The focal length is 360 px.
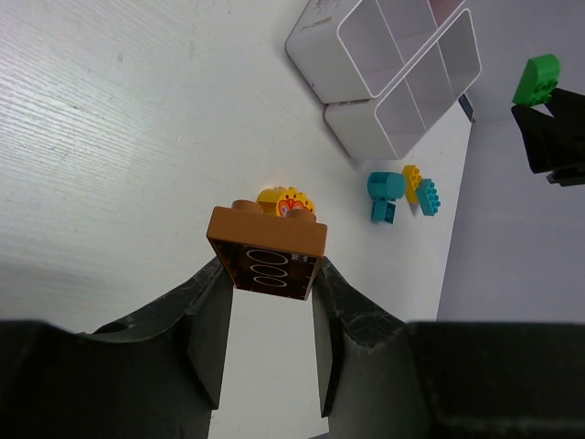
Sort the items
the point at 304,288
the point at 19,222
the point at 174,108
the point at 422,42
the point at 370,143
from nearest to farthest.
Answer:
the point at 304,288 < the point at 19,222 < the point at 174,108 < the point at 422,42 < the point at 370,143

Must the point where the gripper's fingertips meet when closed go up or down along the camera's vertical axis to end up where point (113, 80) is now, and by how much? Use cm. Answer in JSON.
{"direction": "up", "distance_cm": 12.2}

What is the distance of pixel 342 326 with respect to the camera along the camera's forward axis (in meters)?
0.076

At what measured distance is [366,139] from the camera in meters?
0.442

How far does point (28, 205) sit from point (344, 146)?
1.185 ft

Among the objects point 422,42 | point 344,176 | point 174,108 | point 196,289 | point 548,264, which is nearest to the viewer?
point 196,289

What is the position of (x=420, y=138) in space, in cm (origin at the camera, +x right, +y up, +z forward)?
(16.8, 10.6, 44.8)

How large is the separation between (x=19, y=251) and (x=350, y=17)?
1.187 feet

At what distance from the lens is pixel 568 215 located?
74.2 cm

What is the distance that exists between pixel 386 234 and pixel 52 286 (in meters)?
0.476

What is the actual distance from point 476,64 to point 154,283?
18.05 inches

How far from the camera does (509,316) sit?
2.500 feet

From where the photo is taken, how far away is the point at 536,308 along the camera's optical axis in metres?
0.736

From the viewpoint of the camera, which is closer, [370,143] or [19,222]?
[19,222]

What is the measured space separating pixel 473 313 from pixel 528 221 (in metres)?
0.237

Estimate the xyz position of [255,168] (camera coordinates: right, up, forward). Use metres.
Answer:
(-0.031, 0.056, 0.372)

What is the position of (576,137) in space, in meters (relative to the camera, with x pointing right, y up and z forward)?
(0.287, 0.084, 0.351)

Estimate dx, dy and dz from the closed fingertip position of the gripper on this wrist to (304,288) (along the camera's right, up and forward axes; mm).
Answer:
(13, -8, -11)

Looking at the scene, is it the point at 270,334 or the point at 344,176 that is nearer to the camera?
the point at 270,334

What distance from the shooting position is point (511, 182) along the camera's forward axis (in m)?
0.826

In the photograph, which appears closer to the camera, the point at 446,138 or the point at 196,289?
the point at 196,289

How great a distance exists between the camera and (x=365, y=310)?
8.7 cm

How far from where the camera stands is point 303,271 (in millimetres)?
119

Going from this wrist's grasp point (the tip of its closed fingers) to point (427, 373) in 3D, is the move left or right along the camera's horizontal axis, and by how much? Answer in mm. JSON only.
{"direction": "right", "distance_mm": 19}

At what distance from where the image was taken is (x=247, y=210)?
0.100 meters

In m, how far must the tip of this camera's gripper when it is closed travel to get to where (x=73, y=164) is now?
0.184

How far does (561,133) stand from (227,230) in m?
0.408
